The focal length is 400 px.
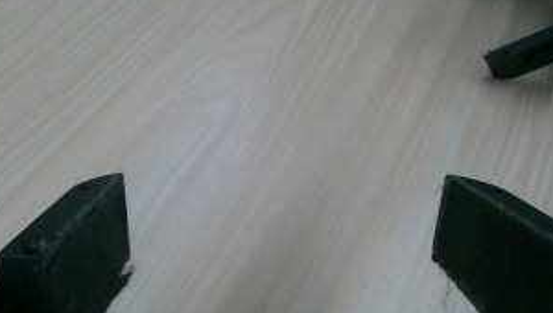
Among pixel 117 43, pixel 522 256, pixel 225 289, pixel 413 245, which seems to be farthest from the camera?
pixel 117 43

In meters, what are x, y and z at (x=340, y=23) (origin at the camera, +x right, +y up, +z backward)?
(0.042, 0.091, -0.279)

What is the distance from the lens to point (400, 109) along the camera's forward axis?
0.246 meters

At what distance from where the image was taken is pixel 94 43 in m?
0.243

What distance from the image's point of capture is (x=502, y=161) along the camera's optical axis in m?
0.235

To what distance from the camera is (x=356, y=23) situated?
28.1 cm

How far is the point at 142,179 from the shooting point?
200 millimetres

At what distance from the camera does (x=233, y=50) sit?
254 millimetres

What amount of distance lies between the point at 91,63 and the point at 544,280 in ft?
0.788

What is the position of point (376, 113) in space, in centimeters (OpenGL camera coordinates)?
(5.9, 2.5, -24.2)

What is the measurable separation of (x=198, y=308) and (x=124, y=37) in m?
0.172

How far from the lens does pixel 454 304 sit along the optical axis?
0.619 ft

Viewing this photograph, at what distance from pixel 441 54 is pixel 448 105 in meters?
0.044

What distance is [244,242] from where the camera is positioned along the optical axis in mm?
191

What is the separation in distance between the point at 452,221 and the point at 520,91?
0.705 feet

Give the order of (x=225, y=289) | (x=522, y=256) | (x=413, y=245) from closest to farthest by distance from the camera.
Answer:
1. (x=522, y=256)
2. (x=225, y=289)
3. (x=413, y=245)

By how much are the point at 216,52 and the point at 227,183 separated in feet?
0.303

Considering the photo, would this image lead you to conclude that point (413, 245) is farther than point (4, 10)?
No

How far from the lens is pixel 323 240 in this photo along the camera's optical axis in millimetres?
196

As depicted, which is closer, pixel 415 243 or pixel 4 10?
pixel 415 243

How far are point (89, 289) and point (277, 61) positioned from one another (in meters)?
0.203

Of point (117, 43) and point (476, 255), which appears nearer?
point (476, 255)

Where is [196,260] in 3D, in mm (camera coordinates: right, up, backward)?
(-38, -49, -183)
